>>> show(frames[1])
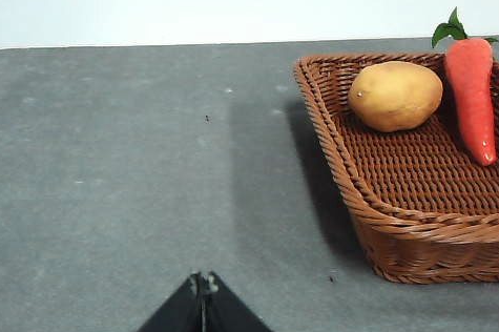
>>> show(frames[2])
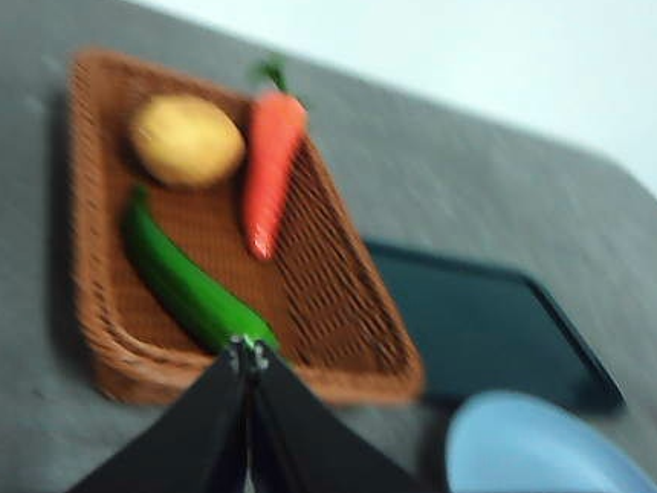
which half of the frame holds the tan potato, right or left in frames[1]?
Right
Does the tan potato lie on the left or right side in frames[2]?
Left
